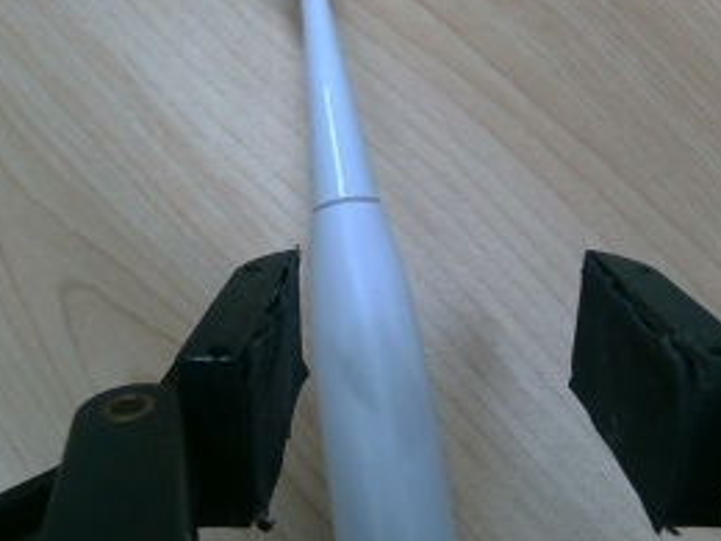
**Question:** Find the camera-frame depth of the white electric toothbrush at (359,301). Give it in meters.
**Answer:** It's about 0.125 m away.

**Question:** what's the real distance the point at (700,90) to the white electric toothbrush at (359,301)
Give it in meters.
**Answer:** ~0.113 m

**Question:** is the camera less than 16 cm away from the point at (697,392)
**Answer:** Yes.

